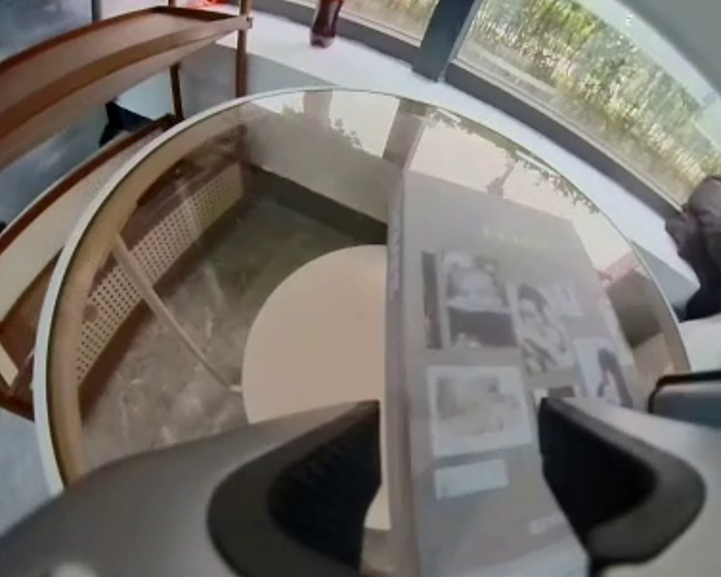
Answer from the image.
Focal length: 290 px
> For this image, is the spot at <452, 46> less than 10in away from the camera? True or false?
False.
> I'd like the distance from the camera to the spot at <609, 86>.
It's roughly 17.5in from the lens.
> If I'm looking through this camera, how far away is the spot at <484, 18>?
That's 19.3in.
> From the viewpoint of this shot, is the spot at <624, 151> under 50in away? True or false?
True.
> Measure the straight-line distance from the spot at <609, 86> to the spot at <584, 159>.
Approximately 8.5in.
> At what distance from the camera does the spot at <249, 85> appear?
21.1in from the camera.
